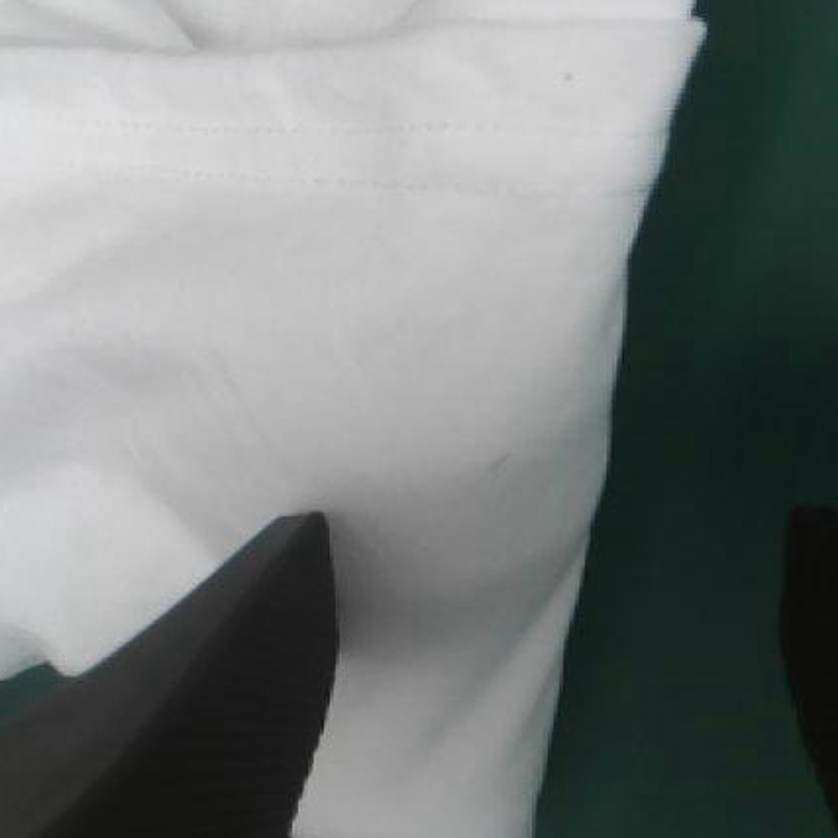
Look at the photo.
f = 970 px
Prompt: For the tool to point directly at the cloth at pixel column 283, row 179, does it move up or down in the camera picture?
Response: Up.

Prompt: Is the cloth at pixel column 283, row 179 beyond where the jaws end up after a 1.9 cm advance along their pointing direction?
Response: Yes.

